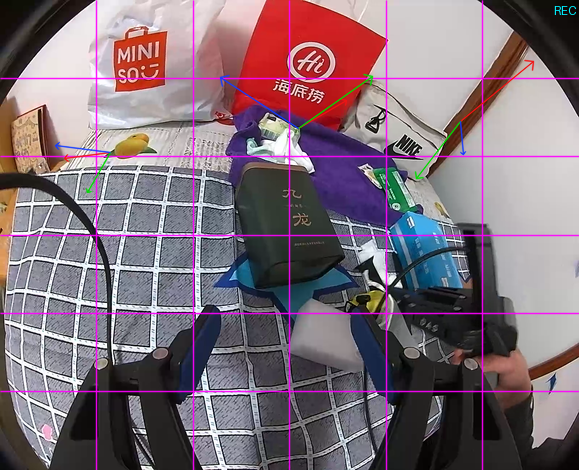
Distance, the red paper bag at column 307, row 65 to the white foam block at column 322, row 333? 0.414 m
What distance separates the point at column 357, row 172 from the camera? 0.405 m
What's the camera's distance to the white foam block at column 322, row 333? 0.184 m
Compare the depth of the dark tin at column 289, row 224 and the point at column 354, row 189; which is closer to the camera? The dark tin at column 289, row 224
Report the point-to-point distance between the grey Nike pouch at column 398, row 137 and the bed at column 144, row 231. 0.529 m
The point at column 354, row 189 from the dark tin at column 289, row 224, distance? 0.224 m
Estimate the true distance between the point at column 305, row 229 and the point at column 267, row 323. 0.097 m
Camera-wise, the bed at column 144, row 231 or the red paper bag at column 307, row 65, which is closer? The bed
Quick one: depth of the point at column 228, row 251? 0.226 m
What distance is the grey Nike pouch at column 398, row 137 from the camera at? 0.424 m
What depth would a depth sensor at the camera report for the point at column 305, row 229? 0.201 m
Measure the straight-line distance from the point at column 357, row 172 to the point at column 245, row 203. 0.282 m
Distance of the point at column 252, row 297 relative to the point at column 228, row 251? 0.054 m
